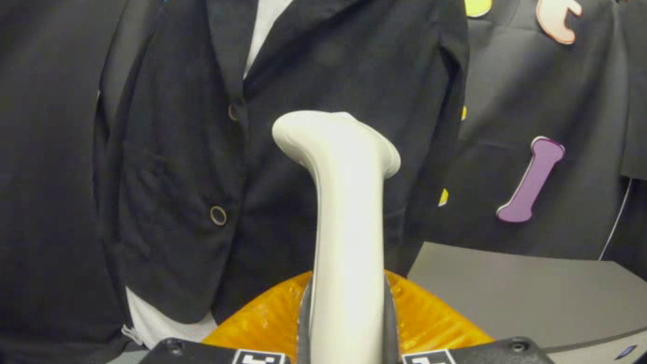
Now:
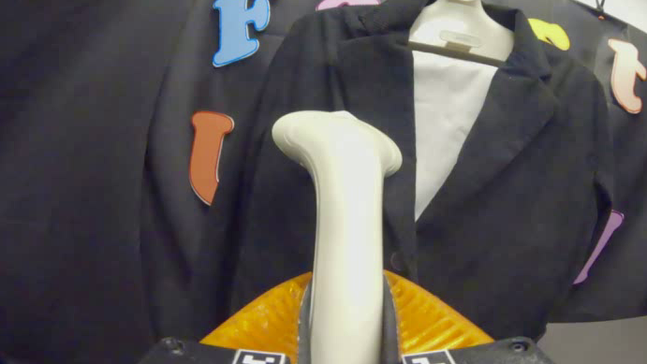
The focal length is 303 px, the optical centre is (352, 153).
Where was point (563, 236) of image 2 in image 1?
[399, 94]
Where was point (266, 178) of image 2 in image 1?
[150, 64]
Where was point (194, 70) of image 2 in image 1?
[141, 25]
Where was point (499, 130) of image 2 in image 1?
[316, 2]
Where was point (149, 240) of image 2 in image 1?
[103, 184]
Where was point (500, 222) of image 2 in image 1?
[322, 77]
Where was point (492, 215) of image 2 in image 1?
[313, 71]
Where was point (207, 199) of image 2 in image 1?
hidden
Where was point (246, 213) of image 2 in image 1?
[136, 94]
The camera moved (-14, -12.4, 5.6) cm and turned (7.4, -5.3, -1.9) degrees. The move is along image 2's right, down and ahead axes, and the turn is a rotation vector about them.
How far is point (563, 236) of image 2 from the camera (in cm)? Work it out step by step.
Same point in image 1: (399, 94)
Lens distortion: too large to triangulate
Depth: about 24.2 cm
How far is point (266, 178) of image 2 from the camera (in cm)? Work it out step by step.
Same point in image 1: (150, 64)
Lens distortion: too large to triangulate
Depth: about 28.7 cm
